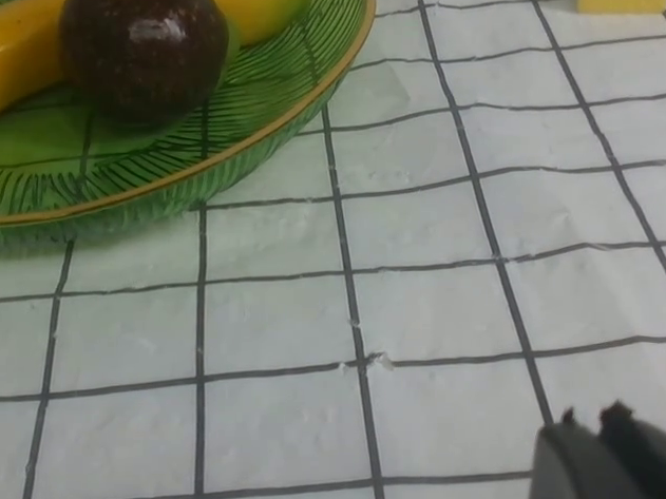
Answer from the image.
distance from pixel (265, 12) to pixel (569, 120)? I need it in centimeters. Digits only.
12.7

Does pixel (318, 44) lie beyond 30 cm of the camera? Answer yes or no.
yes

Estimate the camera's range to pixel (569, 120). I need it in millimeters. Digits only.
368

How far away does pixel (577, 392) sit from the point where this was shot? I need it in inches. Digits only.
10.8

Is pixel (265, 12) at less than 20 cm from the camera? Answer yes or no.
no

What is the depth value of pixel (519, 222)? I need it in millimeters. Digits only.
328

